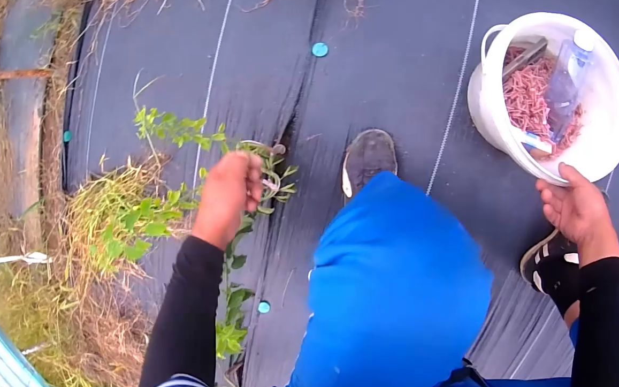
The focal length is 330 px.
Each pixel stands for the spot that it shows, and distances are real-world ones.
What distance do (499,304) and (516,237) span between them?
158 mm

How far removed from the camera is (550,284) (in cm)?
47.7

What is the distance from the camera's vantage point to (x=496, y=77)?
0.361 m

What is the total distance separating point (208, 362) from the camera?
0.342 metres

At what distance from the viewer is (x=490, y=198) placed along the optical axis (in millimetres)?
599

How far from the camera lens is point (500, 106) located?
37.0cm

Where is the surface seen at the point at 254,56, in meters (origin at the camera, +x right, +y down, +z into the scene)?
(-0.110, -0.282, 0.622)

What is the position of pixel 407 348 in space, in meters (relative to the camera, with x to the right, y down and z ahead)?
(0.071, 0.109, 0.208)

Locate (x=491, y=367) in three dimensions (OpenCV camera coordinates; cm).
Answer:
(44.2, 39.7, 61.7)

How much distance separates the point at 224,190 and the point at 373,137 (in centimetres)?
32.6

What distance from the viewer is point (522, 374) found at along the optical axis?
572 mm

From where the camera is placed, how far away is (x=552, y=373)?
53.1 cm

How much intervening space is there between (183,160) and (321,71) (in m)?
0.350

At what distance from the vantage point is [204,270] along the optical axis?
35.3 cm

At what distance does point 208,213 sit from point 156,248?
513mm

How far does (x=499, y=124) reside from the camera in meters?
0.387

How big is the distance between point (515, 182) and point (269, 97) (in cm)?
52.3

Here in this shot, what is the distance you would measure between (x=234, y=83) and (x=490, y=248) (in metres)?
0.634
